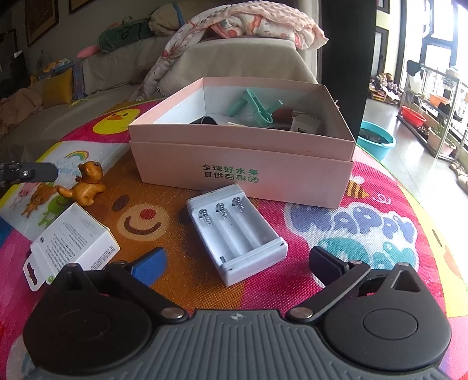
the white battery holder, width
Report lengths in inches. Answer in JSON.
=> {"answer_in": 1.9}
Report the point-to-point distance between the pink box located at [242, 172] and the floral blanket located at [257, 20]. Report lengths in inches. Answer in JSON.
=> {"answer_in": 17.1}
Kindly provide the distance between the white battery holder located at [235, 230] and the beige sofa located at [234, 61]. Report lengths in inches. Answer in JSON.
=> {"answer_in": 15.8}
Ranking the floral blanket and the pink box by distance from the camera, which comes out farther? Answer in JSON.
=> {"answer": "floral blanket"}
